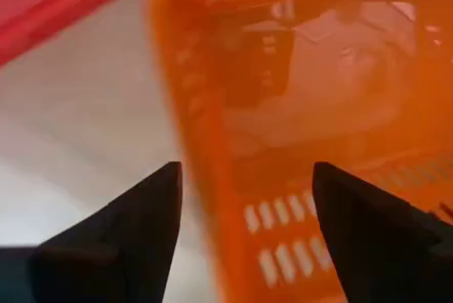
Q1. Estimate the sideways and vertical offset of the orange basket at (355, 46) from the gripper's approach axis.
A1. Right: 4.6 centimetres and up: 3.5 centimetres.

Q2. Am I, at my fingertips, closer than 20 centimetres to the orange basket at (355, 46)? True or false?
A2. True.

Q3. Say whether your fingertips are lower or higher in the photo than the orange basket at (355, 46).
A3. Lower.

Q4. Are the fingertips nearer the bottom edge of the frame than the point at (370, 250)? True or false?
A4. False.

